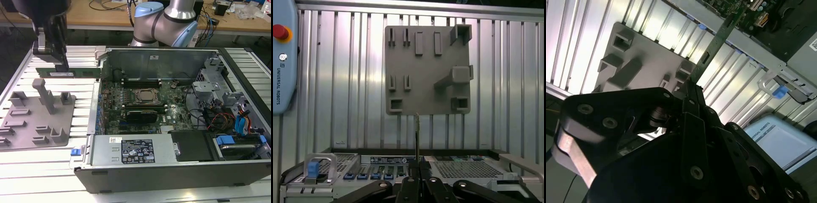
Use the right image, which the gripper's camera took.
what is distance of the ram at <718, 44> to the camera
Answer in meters. Use a full sentence.

In this image, the depth of the ram at <718, 44> is roughly 0.158 m.

How far is pixel <586, 102> from the ram at <718, 44>? Answer in meters. Use a full sentence.

The ram at <718, 44> lies at a distance from pixel <586, 102> of about 0.125 m.

If I'm looking through this camera, how far away is pixel <639, 89>? Answer in meters. Use a full sentence.

The camera sees pixel <639, 89> at a depth of 0.107 m.

From the camera's point of view, which is nearer: pixel <584, 11> or pixel <593, 135>? Use a full sentence.

Checking pixel <584, 11> against pixel <593, 135>, the one with less depth is pixel <593, 135>.

Can you see whether pixel <785, 139> or pixel <586, 102> is farther from the camera? Use a full sentence.

Between pixel <586, 102> and pixel <785, 139>, the one that lies farther from the camera is pixel <785, 139>.

I need the actual distance from pixel <639, 89> to pixel <584, 11>, not the on-screen one. Answer in meters. Use a full sentence.

The distance of pixel <639, 89> from pixel <584, 11> is about 0.356 m.

Could you check which is nearer to the camera, pixel <674, 174> or pixel <600, 24>? Use a full sentence.

Comparing pixel <674, 174> and pixel <600, 24>, the smaller distance from the camera belongs to pixel <674, 174>.

Measure how far pixel <593, 135> and pixel <600, 24> are from each other. Answer in meters. Use a full sentence.

The direct distance between pixel <593, 135> and pixel <600, 24> works out to 0.377 m.

